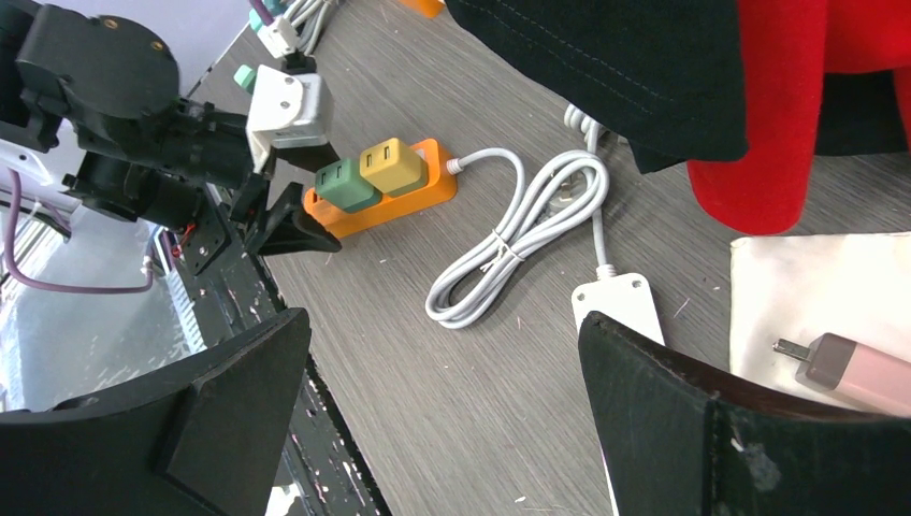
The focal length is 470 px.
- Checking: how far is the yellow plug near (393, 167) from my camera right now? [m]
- Looks like 0.369 m.
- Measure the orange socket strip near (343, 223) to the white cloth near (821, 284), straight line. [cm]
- ~37.0 cm
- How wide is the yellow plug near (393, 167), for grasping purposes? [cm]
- My estimate is 4.9 cm.
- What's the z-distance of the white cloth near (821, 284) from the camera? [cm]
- Roughly 26.4 cm from the viewpoint.
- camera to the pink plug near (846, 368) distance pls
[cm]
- Depth: 22.8 cm.
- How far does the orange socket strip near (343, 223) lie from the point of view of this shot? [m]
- The orange socket strip near (343, 223) sits about 0.449 m away.
